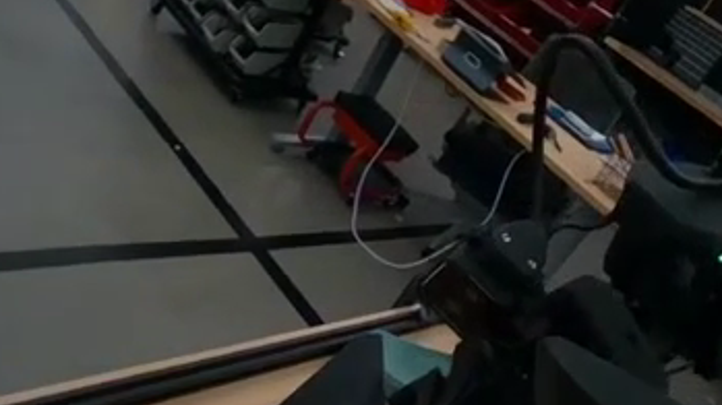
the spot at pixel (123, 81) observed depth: 3.1 m.
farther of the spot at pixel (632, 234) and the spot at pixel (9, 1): The spot at pixel (9, 1).
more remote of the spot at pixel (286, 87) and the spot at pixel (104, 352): The spot at pixel (286, 87).
